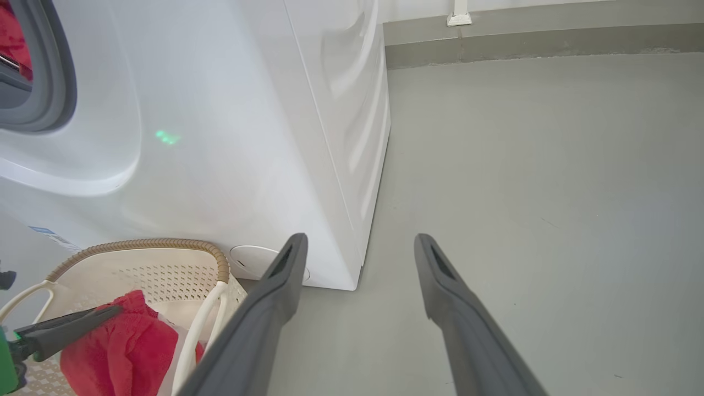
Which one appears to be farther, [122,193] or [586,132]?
[586,132]

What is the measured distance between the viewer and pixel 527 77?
70.1 cm

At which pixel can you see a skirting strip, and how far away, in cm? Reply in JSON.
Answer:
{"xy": [522, 38], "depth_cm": 73.1}

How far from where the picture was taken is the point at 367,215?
43.3cm

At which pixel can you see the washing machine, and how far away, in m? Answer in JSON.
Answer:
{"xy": [220, 138], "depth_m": 0.198}

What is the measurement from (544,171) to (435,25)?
2.175 ft

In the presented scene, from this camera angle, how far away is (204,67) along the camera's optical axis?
0.516ft

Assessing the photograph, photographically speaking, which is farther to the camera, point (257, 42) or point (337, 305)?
point (337, 305)

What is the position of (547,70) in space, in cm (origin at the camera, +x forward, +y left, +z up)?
(70.9, -53.4, 40.9)

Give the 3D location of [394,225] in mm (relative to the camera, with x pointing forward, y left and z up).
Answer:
(476, -77, -9)

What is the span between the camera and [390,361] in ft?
1.13

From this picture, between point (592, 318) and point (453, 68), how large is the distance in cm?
74.3

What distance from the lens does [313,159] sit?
0.722 feet

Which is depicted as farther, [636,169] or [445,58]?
[445,58]

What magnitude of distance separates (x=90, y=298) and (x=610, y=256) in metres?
0.76

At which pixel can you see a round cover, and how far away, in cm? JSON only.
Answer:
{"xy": [253, 258], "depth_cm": 35.5}

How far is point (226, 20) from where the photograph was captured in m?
0.14

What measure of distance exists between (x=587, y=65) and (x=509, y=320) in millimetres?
773

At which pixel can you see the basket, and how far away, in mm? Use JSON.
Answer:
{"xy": [143, 244], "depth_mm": 354}

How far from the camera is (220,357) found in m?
0.06

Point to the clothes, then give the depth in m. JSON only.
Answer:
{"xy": [121, 341], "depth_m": 0.272}

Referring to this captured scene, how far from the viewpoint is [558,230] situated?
1.359 feet
